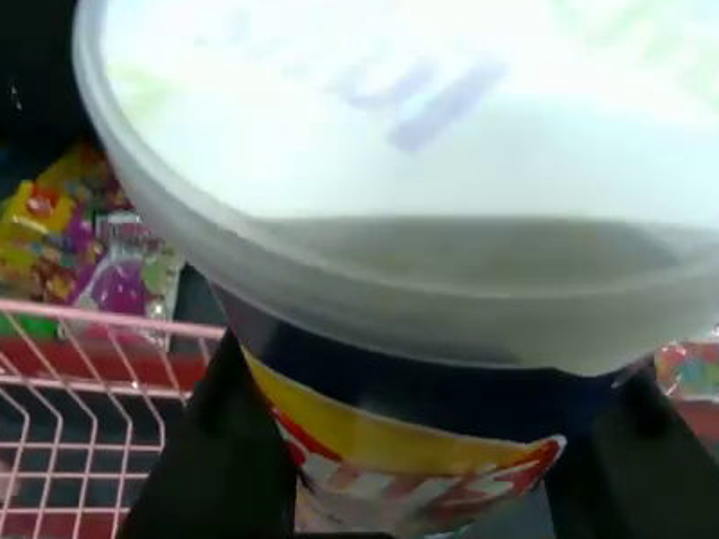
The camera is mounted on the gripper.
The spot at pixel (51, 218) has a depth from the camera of 0.608 m.
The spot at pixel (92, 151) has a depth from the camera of 0.688 m.
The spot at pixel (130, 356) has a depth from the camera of 0.545 m.
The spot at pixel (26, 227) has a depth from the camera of 0.596 m.
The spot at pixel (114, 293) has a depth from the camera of 0.553 m.
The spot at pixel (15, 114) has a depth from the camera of 0.683 m.
